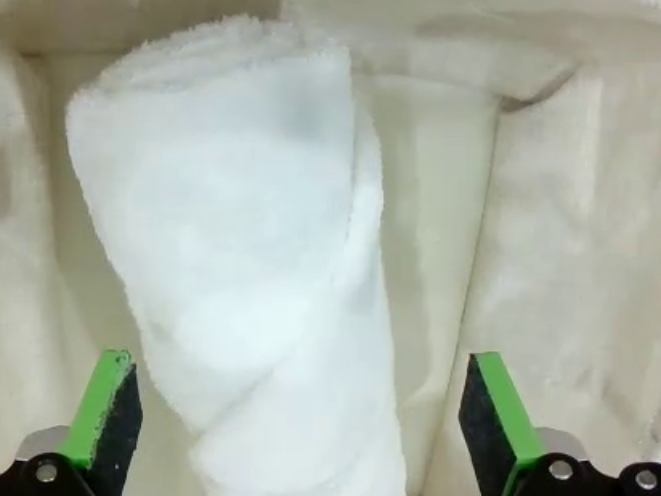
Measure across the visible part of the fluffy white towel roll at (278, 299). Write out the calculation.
Real span ≈ 6.9 cm
Edge pixels: (141, 346), (382, 264)
Span in pixels = sqrt((382 - 141)^2 + (346 - 264)^2) = 255 px
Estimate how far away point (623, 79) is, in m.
0.180
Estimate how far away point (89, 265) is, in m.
0.207
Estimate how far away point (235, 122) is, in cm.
12.7
